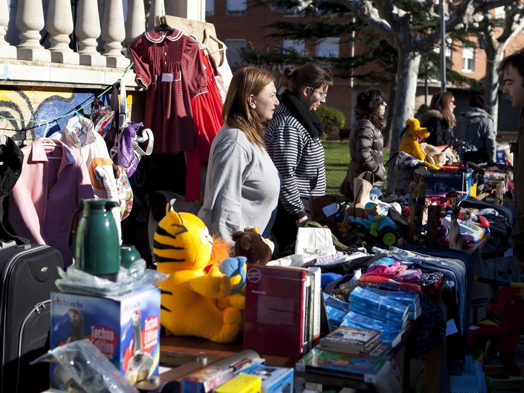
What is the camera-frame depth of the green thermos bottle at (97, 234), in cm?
194.3
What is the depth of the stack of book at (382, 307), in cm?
259.8
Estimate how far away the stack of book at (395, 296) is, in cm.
269.5
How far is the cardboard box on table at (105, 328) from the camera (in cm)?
190.2
